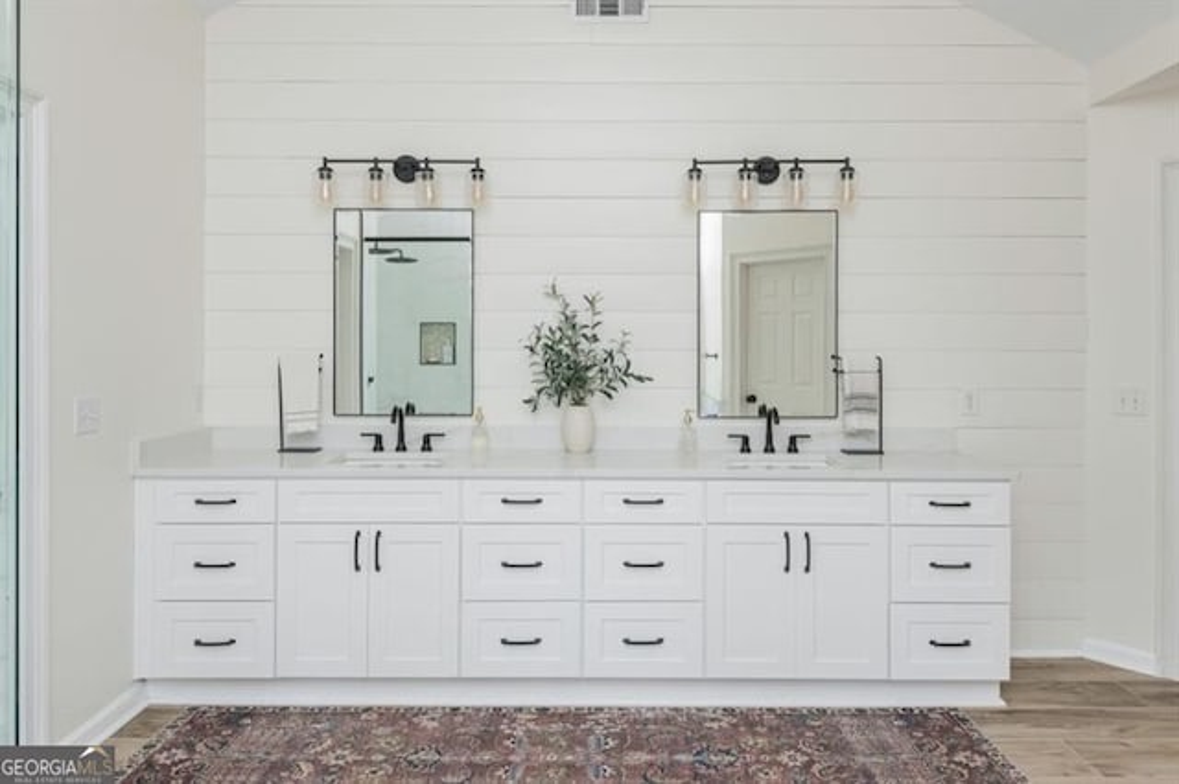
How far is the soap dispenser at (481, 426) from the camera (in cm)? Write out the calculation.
Edges: (480, 405), (480, 451)
Actual span ≈ 19.8 cm
Span in pixels = 451 - 405 = 46 px
Focal length ≈ 890 px
Depth = focal length * actual span / span in pixels = 890 * 19.8 / 46 = 383.1 cm
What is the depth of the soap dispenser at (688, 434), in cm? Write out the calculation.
Edges: (688, 408), (688, 454)
Actual span ≈ 19.7 cm
Span in pixels = 454 - 408 = 46 px
Depth = focal length * actual span / span in pixels = 890 * 19.7 / 46 = 381.2 cm
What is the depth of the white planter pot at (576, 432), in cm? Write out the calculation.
Edges: (578, 404), (578, 454)
Actual span ≈ 20.7 cm
Span in pixels = 454 - 404 = 50 px
Depth = focal length * actual span / span in pixels = 890 * 20.7 / 50 = 368.5 cm
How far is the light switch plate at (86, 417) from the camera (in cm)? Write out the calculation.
Edges: (88, 397), (88, 435)
Actual span ≈ 12.8 cm
Span in pixels = 435 - 397 = 38 px
Depth = focal length * actual span / span in pixels = 890 * 12.8 / 38 = 299.8 cm
